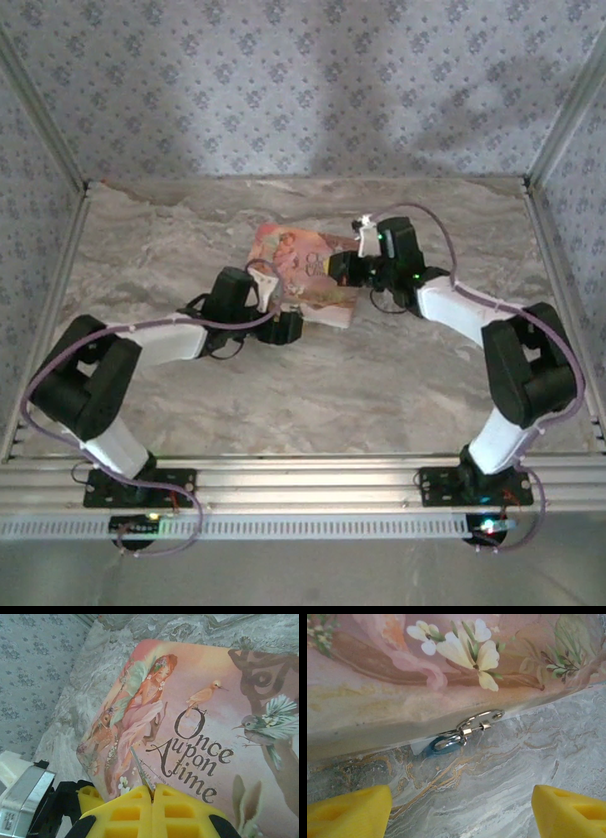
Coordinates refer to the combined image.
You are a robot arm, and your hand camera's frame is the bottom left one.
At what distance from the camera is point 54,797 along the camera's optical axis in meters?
0.20

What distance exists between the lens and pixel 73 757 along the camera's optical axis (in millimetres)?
419

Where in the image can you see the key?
(143, 774)

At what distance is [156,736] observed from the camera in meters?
0.17

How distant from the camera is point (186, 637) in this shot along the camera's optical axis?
308 mm

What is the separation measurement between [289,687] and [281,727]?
26 millimetres

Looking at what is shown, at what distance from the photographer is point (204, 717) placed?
0.14m

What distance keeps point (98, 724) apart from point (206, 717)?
14.4 centimetres

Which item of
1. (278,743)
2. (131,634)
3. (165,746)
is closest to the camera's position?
(278,743)

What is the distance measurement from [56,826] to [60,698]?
47.4 cm

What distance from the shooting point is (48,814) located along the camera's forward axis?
0.606ft

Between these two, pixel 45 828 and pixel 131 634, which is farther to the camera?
pixel 131 634

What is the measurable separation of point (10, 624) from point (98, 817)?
70.0 centimetres

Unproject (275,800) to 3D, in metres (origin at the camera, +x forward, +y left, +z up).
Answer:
(0.098, -0.067, -0.040)

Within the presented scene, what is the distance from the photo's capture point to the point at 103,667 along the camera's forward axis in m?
0.47

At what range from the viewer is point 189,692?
0.16 metres

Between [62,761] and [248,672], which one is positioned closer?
[248,672]

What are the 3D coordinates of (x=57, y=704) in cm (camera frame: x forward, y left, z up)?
(59.2, 30.2, 7.2)
